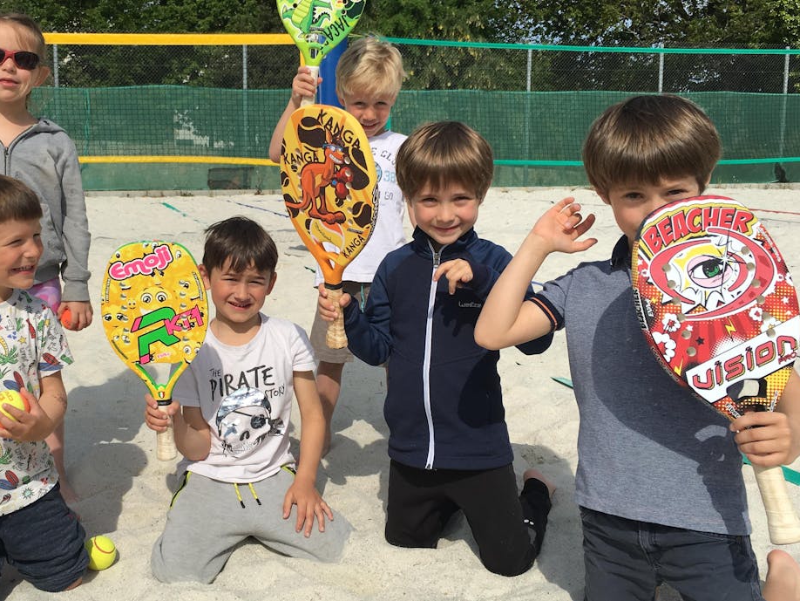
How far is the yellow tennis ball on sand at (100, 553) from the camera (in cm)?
278.9
